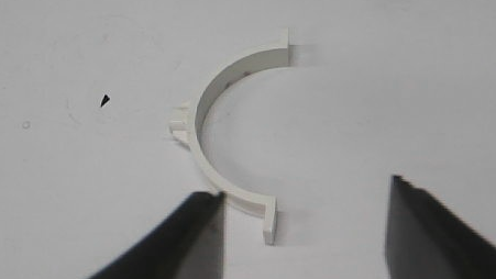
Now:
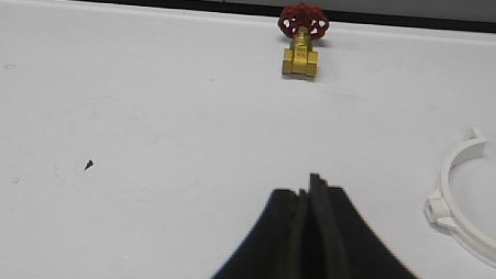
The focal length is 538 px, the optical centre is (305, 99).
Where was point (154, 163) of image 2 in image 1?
[177, 92]
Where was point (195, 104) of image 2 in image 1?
[217, 17]
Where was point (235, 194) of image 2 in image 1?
[272, 124]
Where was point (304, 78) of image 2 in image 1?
out of view
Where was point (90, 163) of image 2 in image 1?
[106, 98]
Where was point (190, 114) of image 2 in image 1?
[213, 30]
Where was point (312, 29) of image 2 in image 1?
out of view
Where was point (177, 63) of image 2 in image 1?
out of view
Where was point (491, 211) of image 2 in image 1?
out of view
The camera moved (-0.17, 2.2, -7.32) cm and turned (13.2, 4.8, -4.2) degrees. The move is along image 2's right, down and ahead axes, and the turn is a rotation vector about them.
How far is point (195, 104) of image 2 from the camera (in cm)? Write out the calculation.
Same point in image 1: (217, 17)
Lens distortion: small
With the camera's turn undone = (217, 17) rotated by (-13.2, -4.8, 4.2) degrees = (173, 133)
Disparity in y = 133 - 104 = 29 px
Pixels from centre = 133 - 99 = 34 px
Depth = (focal length * move down - pixels from centre * move ahead) / disparity = (538 * 2.2 - 34 * (-7.32)) / 29 = (1183.6 - (-248.88)) / 29 = 1432.48 / 29 = 49.4 cm
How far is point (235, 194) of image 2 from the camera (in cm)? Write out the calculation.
Same point in image 1: (272, 124)
Lens distortion: small
With the camera's turn undone = (272, 124) rotated by (-13.2, -4.8, 4.2) degrees = (218, 248)
Disparity in y = 248 - 194 = 54 px
Pixels from centre = 248 - 99 = 149 px
Depth = (focal length * move down - pixels from centre * move ahead) / disparity = (538 * 2.2 - 149 * (-7.32)) / 54 = (1183.6 - (-1090.68)) / 54 = 2274.28 / 54 = 42.1 cm
